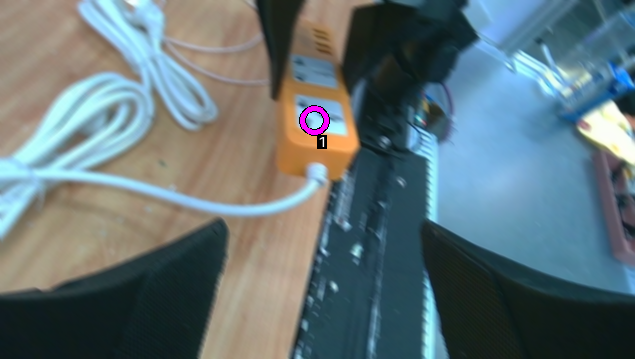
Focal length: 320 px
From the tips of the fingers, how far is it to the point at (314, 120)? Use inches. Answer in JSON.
{"result_in": 3.4}
